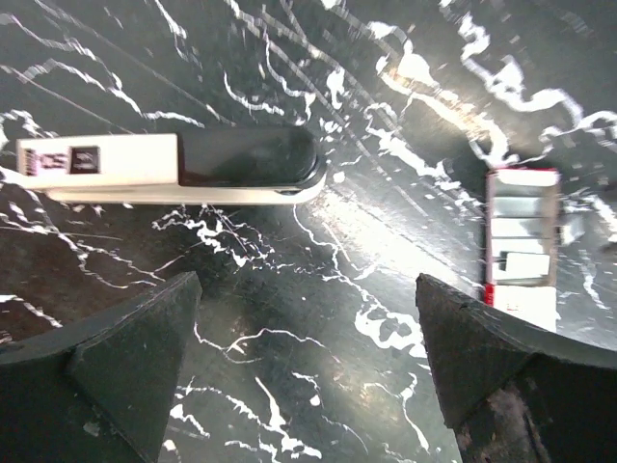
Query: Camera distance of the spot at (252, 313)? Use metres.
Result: 0.223 metres
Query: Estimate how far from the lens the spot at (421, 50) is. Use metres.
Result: 0.225 metres
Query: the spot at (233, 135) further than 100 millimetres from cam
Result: yes
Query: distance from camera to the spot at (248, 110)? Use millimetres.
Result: 217 millimetres
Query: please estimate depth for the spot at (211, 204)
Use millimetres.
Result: 218 millimetres
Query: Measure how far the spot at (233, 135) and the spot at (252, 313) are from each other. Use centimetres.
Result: 10.8 centimetres
